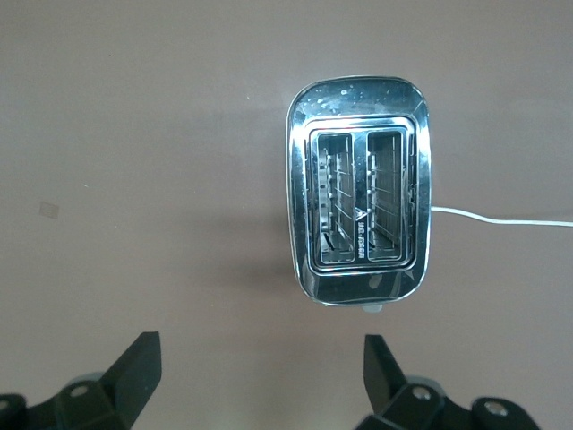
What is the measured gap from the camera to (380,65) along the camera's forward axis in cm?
52.4

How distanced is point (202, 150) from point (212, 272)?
7.87 inches

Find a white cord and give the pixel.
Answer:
[503,221]

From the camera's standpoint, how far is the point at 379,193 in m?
0.425

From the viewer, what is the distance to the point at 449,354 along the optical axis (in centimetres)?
60.6

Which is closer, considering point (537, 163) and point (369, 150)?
point (369, 150)

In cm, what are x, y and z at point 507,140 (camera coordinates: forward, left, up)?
(54.7, -34.8, 12.1)

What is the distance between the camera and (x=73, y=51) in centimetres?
51.5

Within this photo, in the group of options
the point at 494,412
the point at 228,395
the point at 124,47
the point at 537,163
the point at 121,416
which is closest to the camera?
the point at 494,412

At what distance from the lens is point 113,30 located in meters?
0.511

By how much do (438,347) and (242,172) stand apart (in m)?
0.453

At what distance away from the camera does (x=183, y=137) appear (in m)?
0.537

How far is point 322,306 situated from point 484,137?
1.243 ft

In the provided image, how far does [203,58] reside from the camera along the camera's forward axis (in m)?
0.519

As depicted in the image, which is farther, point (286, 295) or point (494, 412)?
point (286, 295)

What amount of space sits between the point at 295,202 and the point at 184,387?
439mm

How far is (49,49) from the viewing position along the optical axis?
0.514 metres

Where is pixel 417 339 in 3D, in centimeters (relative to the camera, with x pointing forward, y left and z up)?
(60.1, -22.5, -21.5)
